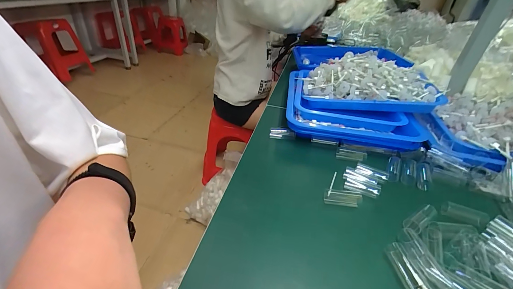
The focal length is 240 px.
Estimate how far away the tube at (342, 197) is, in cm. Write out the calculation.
Edge pixels: (323, 195), (362, 200)
Physical span ≈ 5.6 cm
Apparent span = √((362 − 323)² + (200 − 195)²) = 39 px
Depth = focal length × physical span ÷ apparent span = 240 × 5.6 ÷ 39 = 34.5 cm
